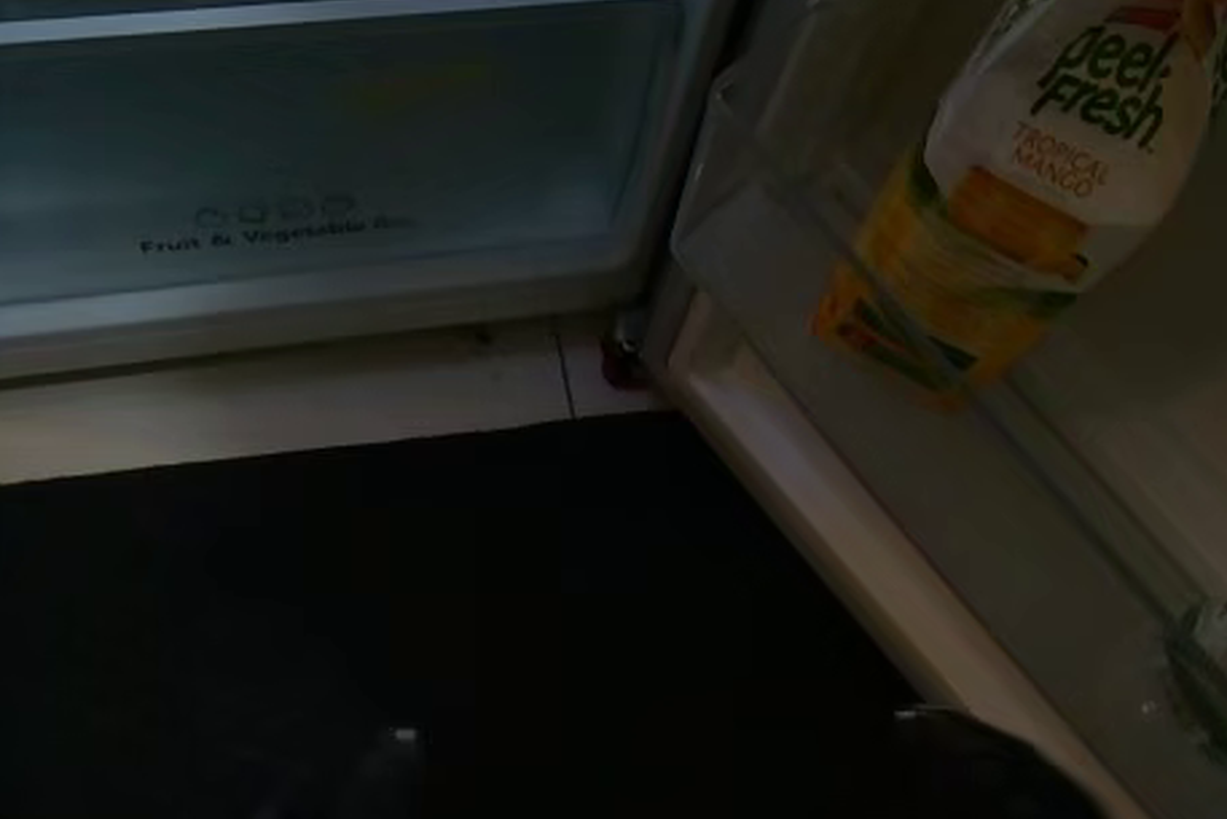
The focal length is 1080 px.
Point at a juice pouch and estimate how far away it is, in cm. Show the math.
Location: (1035, 138)
Edges: (970, 59), (1177, 194)
Size in the image = sqrt((1177 - 970)^2 + (194 - 59)^2) = 247 px
True size ≈ 6.4 cm
Distance = focal length * true size / size in the image = 1080 * 6.4 / 247 = 28.0 cm
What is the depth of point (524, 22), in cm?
50.7
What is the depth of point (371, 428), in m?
0.734
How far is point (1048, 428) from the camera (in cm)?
41.1
